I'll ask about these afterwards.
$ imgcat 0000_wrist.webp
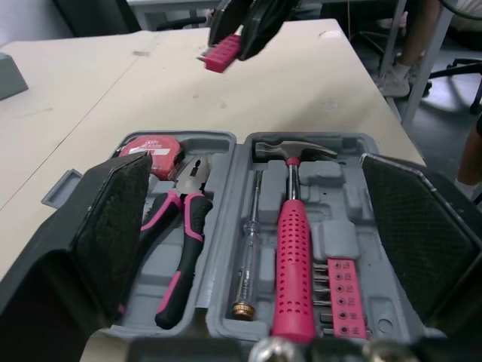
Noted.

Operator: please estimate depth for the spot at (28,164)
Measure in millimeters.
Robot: 345mm
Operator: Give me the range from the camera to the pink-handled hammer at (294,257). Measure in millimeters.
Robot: 183mm
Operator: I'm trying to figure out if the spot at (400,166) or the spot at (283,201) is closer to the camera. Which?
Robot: The spot at (400,166)
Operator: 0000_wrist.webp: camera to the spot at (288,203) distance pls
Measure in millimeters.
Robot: 221mm
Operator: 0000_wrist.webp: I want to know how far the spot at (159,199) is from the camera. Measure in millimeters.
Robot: 233mm
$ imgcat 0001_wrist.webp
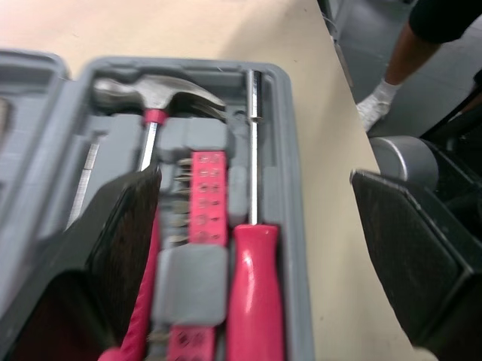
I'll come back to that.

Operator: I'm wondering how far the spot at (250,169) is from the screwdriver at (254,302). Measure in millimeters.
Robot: 63mm
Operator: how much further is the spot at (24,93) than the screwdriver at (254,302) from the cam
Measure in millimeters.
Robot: 71mm
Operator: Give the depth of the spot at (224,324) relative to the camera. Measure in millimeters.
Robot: 110mm
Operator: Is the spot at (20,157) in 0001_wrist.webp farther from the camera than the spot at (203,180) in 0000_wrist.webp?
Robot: Nope
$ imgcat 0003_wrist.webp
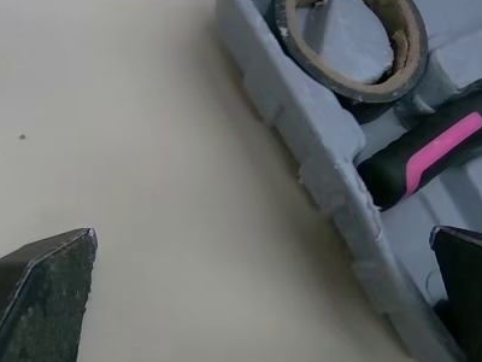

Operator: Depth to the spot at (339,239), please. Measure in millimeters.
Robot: 112mm
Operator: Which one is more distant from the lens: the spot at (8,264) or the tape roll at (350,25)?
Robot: The tape roll at (350,25)
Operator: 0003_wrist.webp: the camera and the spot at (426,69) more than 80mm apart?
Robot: Yep
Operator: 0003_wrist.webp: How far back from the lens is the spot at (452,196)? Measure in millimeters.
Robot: 119mm
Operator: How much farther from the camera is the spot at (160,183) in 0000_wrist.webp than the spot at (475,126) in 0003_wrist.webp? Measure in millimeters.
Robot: 146mm
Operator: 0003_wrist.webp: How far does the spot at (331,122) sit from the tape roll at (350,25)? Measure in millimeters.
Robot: 28mm
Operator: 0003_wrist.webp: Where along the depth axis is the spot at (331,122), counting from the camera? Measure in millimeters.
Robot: 99mm
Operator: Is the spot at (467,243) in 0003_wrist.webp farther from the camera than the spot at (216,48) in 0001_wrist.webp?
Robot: Nope
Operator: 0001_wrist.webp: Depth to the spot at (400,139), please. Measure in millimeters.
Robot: 326mm
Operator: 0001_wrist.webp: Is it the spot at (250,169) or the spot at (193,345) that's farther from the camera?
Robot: The spot at (250,169)
